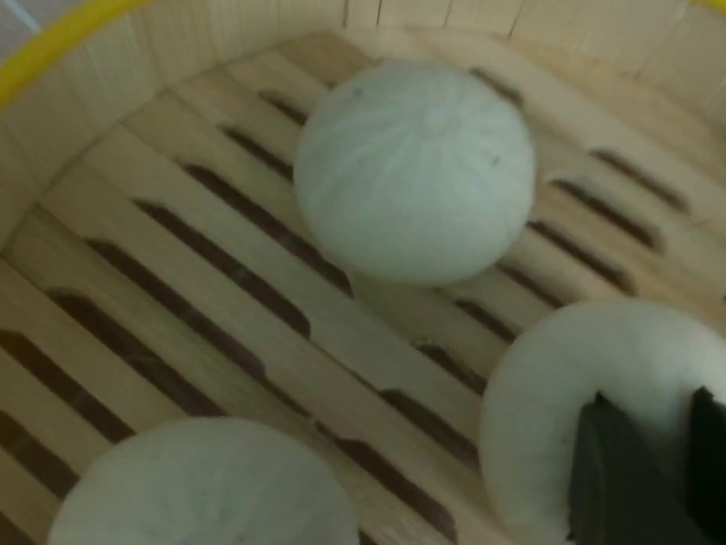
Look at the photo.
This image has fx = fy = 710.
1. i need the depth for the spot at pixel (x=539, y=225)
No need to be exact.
The camera is 7 inches from the spot at pixel (x=539, y=225).
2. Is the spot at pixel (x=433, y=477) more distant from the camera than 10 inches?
no
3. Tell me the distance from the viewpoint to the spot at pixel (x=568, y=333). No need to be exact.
5 inches or so.
